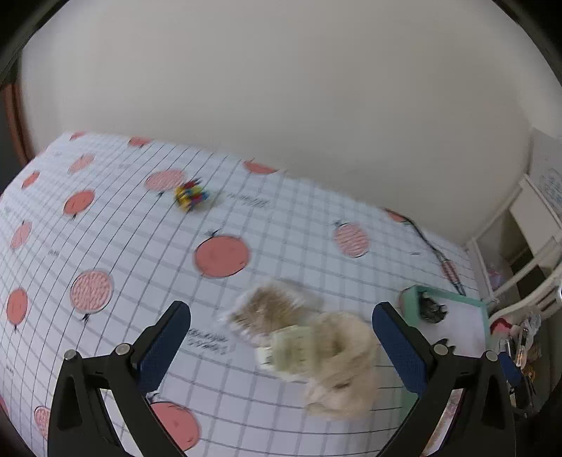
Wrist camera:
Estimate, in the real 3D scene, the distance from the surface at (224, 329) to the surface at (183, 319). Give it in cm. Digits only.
12.9
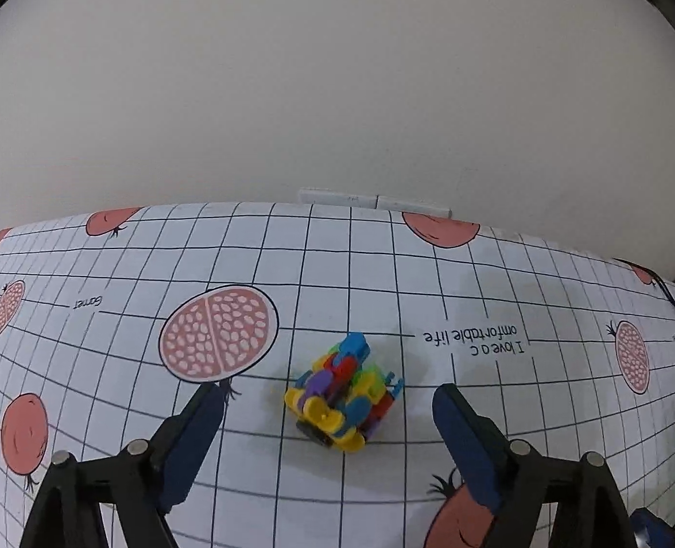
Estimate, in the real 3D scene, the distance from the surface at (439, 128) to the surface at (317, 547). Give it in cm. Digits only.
30.9
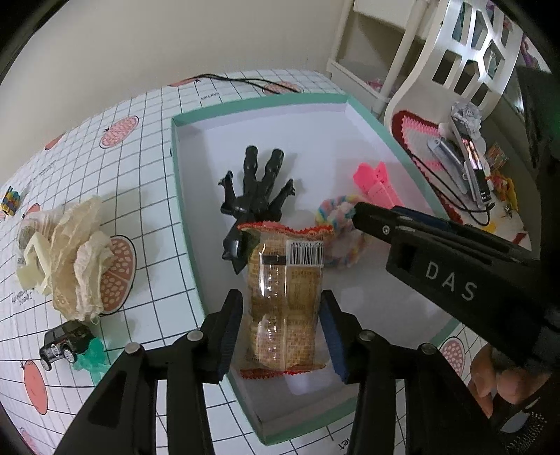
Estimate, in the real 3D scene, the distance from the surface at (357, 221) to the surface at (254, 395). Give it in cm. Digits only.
13.7
